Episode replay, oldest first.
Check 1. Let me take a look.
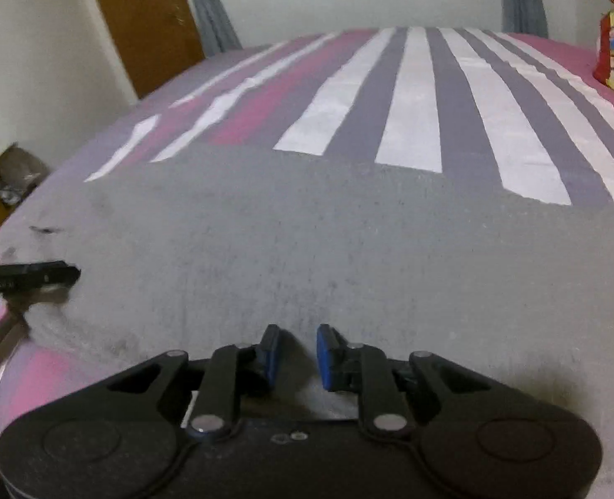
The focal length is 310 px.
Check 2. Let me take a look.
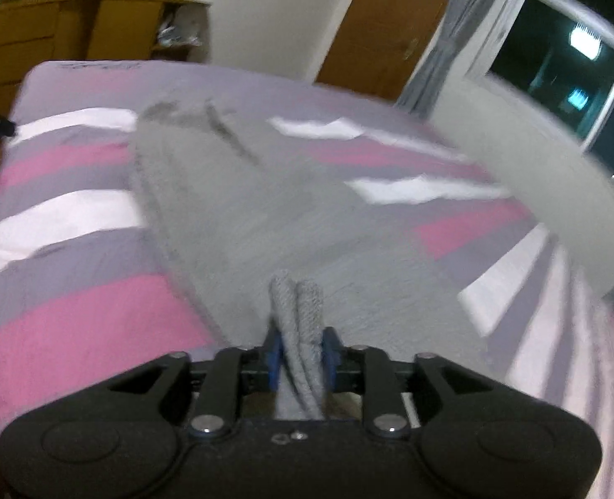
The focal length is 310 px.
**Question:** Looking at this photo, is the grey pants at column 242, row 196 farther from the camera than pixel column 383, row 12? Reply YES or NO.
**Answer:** NO

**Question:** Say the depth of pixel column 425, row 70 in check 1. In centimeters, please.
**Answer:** about 39 cm

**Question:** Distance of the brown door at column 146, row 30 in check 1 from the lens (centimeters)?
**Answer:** about 164 cm

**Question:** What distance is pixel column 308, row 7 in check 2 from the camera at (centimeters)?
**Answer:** about 194 cm

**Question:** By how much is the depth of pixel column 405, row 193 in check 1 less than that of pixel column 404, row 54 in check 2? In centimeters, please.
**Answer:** 161 cm

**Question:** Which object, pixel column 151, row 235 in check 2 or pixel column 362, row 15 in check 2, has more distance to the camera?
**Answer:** pixel column 362, row 15 in check 2

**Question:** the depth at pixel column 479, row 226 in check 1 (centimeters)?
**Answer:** about 16 cm

